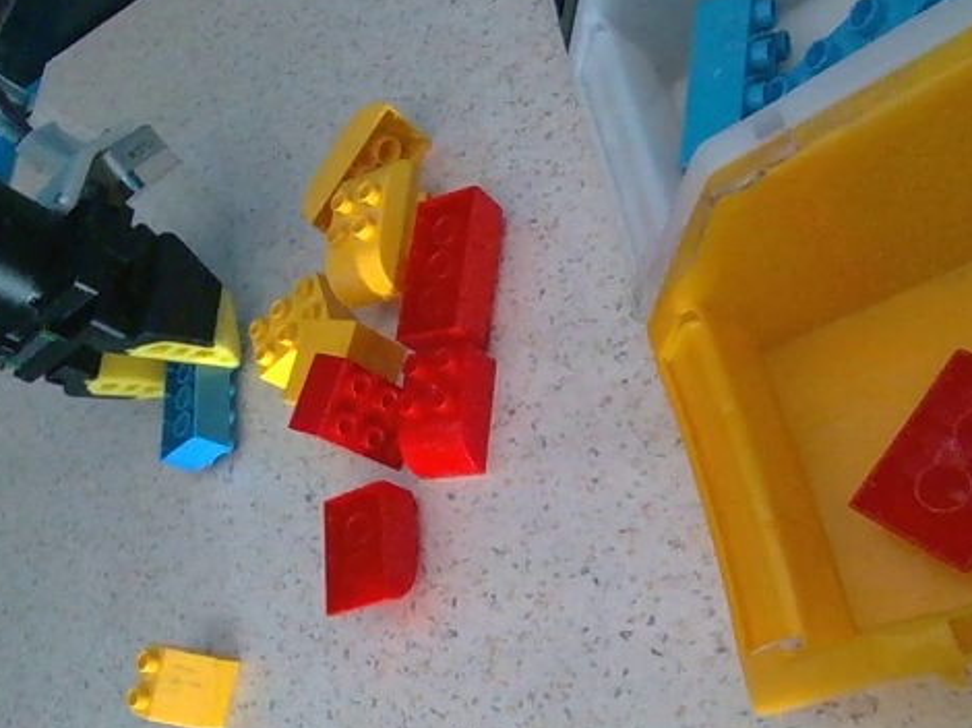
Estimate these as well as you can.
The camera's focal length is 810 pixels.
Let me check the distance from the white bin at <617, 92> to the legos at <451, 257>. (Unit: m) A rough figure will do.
0.09
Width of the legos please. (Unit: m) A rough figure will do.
0.04
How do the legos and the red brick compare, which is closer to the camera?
red brick
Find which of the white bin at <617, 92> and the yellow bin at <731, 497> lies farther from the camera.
white bin
